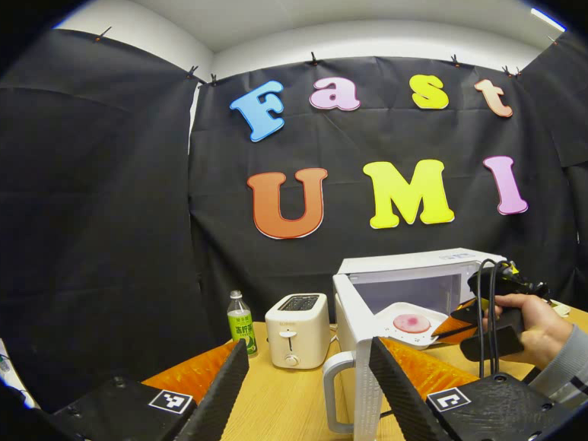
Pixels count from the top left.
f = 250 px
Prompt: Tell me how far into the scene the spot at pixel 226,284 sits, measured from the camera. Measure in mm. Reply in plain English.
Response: The camera is 961 millimeters from the spot at pixel 226,284.

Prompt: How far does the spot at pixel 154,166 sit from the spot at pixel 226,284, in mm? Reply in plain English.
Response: Straight line: 623 millimeters.

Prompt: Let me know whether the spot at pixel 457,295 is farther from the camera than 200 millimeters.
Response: yes

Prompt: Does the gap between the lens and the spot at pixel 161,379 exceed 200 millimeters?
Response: no

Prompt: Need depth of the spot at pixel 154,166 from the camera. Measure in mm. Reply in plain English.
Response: Close to 832 millimeters.

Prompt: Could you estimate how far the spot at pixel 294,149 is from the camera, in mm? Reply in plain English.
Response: 997 millimeters or so.

